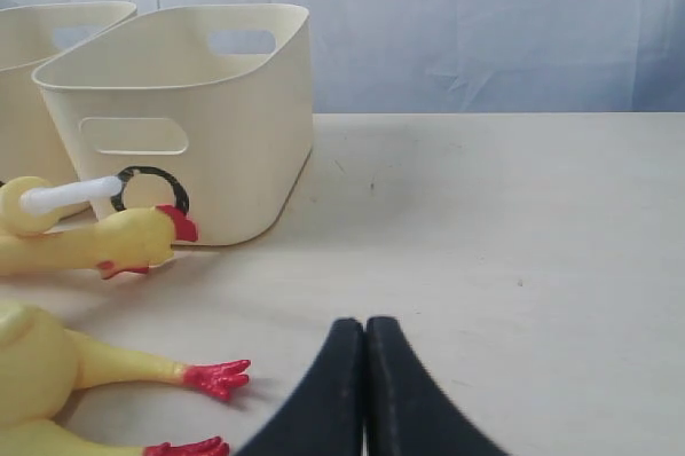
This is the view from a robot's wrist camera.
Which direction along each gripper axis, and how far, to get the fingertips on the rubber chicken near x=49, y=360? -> 16.8 cm left, then 11.3 cm down, then 16.1 cm forward
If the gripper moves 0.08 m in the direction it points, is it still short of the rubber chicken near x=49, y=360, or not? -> yes
